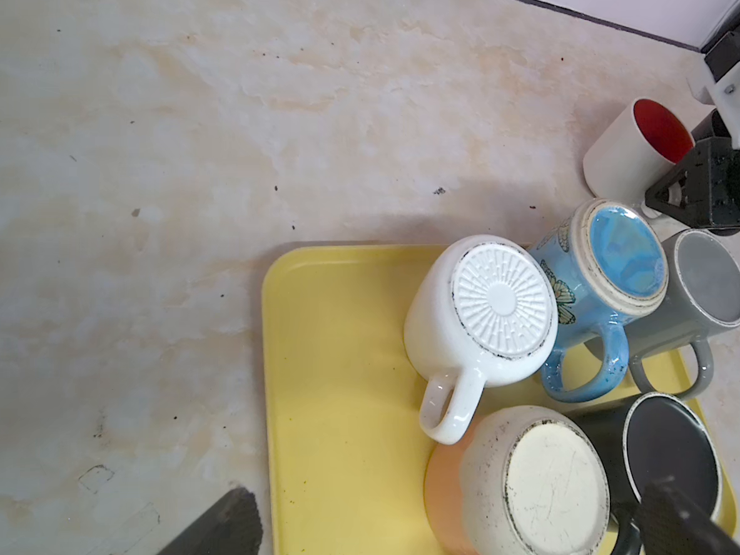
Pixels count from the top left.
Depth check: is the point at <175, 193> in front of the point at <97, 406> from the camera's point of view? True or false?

false

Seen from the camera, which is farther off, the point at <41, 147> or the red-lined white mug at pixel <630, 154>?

Between the point at <41, 147> and the red-lined white mug at pixel <630, 154>, the one lying at greater depth is the red-lined white mug at pixel <630, 154>.

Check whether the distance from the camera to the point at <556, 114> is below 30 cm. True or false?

false

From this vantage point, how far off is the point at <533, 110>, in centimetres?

The range from the camera to the point at <533, 110> is 46.4 cm.

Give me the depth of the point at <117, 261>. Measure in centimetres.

The camera is separated from the point at <117, 261> by 30.8 cm.

